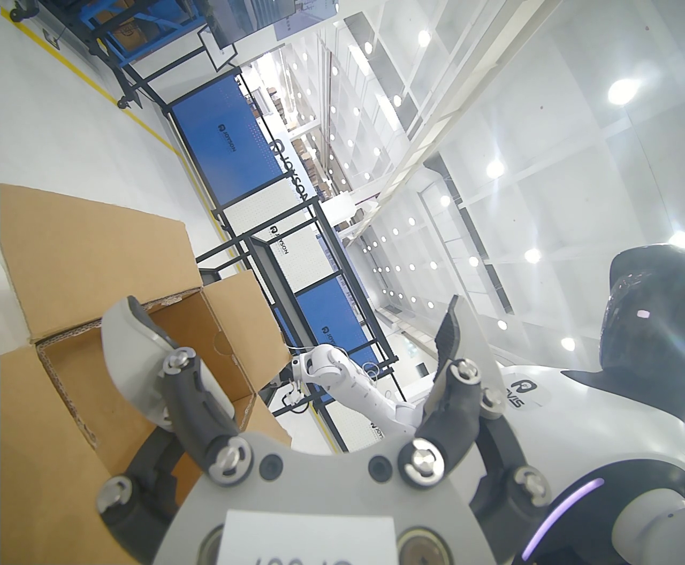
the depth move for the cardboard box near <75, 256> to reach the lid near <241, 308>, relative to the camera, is farther
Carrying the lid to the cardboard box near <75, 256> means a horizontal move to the left in the frame.
